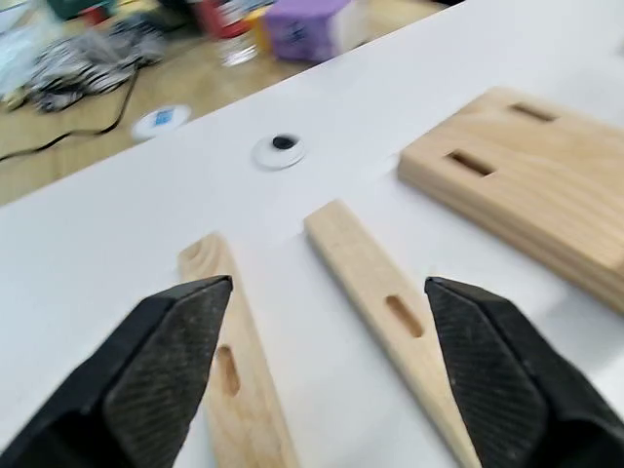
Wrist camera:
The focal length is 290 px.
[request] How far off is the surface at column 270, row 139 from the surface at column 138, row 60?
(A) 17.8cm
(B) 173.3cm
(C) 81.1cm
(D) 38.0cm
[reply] D
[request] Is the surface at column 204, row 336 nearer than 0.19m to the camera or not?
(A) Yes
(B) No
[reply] A
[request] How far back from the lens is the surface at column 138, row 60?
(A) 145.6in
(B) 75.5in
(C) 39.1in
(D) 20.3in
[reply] D
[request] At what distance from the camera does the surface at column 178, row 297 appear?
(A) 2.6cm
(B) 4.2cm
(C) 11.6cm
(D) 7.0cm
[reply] D
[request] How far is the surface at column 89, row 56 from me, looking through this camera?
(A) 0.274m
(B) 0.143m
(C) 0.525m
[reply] C
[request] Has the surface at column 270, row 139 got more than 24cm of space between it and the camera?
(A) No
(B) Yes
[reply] B
